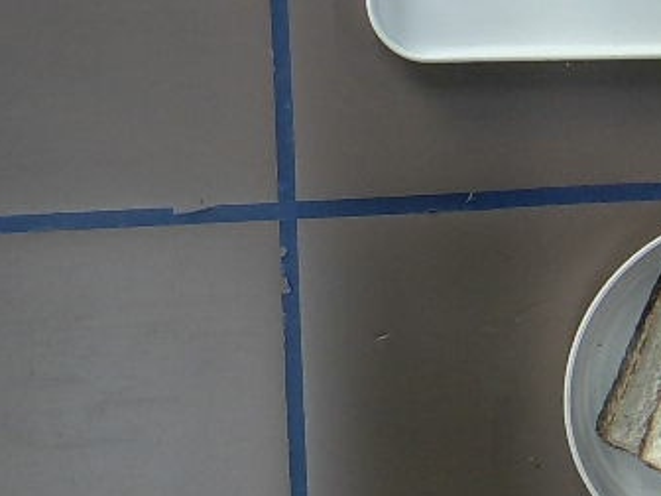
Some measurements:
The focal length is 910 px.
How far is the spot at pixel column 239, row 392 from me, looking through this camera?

516mm

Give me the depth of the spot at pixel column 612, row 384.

510mm

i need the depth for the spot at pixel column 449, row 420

521mm

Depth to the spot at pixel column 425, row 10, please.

507mm

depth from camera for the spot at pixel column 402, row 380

519mm

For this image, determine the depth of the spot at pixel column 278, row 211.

512mm

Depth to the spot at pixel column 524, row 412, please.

522mm

